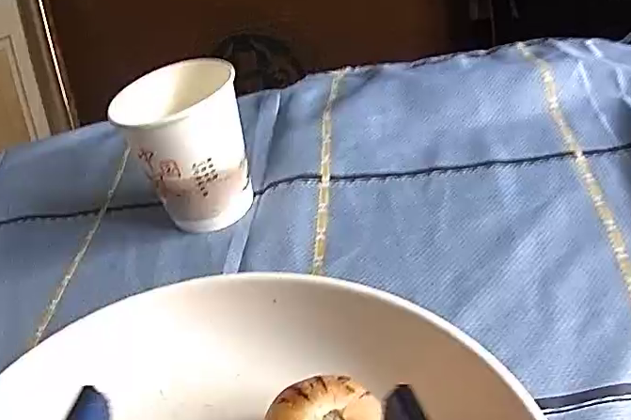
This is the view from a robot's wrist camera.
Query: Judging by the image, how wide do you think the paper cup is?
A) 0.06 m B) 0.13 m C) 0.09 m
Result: A
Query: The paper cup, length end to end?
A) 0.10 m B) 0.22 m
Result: A
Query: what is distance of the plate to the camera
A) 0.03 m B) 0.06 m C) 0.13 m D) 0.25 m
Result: D
